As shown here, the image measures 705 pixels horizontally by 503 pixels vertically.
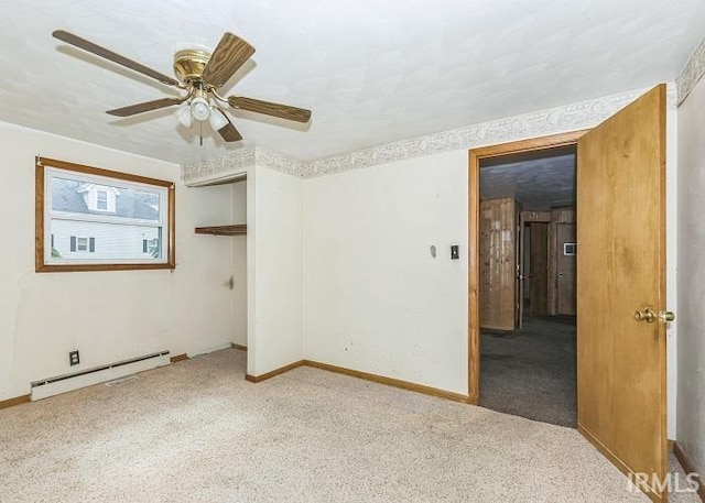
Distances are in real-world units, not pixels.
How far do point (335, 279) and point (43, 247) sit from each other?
2.59 meters

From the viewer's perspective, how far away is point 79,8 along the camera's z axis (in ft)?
4.84

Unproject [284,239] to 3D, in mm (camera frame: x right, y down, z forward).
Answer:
(-716, -128, 3637)

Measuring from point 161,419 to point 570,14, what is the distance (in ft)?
11.3

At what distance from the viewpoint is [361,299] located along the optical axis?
3.45 metres

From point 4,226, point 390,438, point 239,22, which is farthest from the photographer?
point 4,226

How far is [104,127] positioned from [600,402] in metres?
4.13

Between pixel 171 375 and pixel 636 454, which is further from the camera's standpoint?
pixel 171 375

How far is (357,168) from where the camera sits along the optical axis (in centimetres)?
346

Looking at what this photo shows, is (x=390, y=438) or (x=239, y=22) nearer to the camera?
(x=239, y=22)

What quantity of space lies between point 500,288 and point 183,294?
485cm

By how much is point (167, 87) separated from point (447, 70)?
1.69 meters

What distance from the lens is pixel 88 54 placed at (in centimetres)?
180

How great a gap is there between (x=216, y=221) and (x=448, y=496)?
3864 mm

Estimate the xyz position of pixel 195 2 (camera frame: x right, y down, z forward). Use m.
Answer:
(-0.66, -1.04, 1.44)

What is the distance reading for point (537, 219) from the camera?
7.29m

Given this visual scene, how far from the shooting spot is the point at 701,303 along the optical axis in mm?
1758

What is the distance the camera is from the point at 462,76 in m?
2.03

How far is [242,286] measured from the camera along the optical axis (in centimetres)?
456

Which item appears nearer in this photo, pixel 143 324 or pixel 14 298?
pixel 14 298

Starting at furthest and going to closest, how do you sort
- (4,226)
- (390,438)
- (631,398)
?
1. (4,226)
2. (390,438)
3. (631,398)

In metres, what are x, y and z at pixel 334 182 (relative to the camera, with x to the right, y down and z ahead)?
(-0.19, -0.73, 3.63)

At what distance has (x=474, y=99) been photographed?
7.64ft
